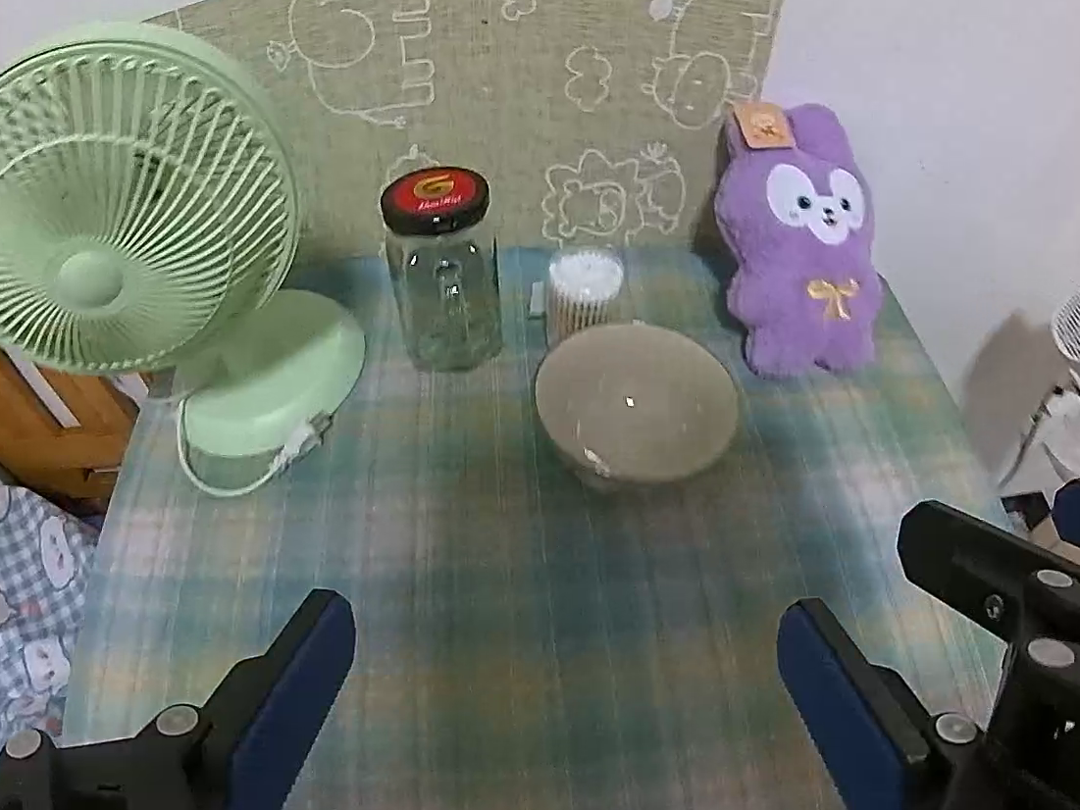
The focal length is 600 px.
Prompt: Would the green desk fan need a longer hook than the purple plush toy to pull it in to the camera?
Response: No.

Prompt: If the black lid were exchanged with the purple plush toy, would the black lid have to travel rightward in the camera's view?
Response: Yes.

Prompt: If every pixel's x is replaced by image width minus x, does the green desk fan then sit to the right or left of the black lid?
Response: Right.

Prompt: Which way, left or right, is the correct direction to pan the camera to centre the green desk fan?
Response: Left.

